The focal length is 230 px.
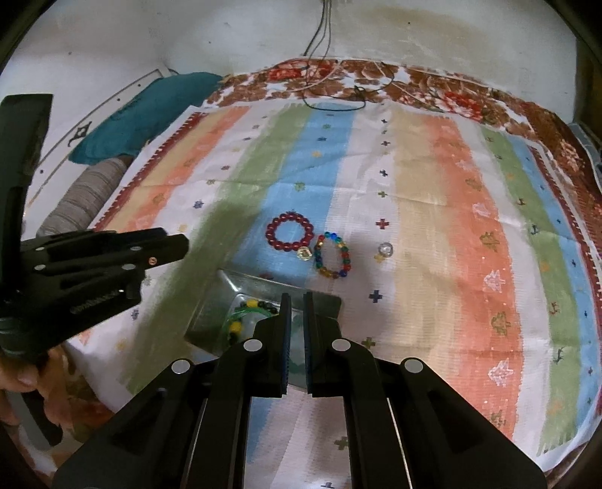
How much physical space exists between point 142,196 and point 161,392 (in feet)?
1.865

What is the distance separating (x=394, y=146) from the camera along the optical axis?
432mm

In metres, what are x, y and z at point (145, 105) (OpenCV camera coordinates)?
(-0.594, -0.537, 0.618)

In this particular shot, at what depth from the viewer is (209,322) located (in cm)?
23.6

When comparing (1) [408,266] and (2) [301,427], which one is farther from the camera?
(1) [408,266]

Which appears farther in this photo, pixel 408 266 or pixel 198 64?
pixel 198 64

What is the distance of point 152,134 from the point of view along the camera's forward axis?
0.619 meters

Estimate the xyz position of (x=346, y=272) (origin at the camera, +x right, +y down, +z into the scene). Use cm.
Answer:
(5.8, 3.3, 28.7)

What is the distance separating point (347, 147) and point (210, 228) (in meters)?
0.318

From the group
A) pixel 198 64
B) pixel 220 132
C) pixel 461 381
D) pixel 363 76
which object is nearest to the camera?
pixel 461 381

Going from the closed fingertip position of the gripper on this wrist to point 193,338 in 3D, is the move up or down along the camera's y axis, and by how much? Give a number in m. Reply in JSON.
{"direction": "down", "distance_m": 0.059}

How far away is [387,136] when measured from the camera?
0.459m

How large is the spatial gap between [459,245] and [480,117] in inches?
23.03

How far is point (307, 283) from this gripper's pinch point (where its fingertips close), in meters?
0.164

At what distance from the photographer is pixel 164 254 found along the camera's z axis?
128 mm

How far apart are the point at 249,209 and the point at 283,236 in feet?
0.291

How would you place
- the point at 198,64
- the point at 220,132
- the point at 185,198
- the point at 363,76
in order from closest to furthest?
the point at 185,198 → the point at 220,132 → the point at 363,76 → the point at 198,64

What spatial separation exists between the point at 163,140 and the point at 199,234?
0.532 meters

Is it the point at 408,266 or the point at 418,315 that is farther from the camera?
the point at 408,266

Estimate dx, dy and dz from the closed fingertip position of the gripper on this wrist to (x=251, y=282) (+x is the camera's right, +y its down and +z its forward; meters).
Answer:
(-0.054, 0.004, 0.118)

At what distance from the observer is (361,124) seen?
50.2 centimetres

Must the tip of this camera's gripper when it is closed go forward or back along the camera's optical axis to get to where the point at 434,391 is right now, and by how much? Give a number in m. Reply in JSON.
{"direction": "back", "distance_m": 0.078}

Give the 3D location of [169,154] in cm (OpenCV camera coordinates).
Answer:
(-39.0, -27.4, 57.3)

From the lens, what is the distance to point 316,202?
368mm

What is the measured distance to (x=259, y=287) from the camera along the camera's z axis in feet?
0.823

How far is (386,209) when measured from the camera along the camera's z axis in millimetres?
338

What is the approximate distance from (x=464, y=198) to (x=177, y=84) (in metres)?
1.077
